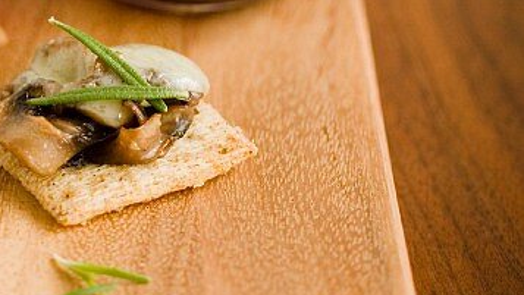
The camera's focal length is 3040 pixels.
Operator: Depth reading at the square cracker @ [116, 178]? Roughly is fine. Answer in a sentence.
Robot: In this image, the depth of the square cracker @ [116, 178] is roughly 0.62 m.
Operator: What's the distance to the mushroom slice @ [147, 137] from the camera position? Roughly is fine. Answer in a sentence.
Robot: The camera depth at the mushroom slice @ [147, 137] is 0.63 m.
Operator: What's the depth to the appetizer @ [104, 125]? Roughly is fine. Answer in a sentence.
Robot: Along the camera's viewing axis, the appetizer @ [104, 125] is 0.63 m out.
